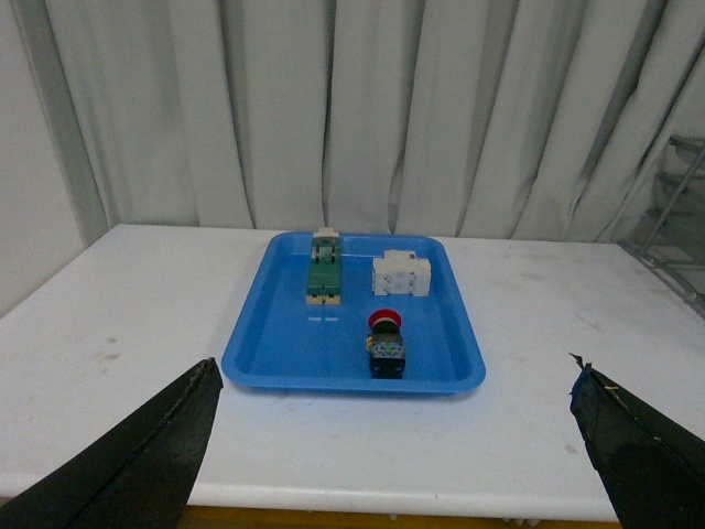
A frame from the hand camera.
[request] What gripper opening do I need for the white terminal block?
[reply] 7.5cm
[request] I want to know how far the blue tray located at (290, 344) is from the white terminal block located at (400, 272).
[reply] 17.3cm
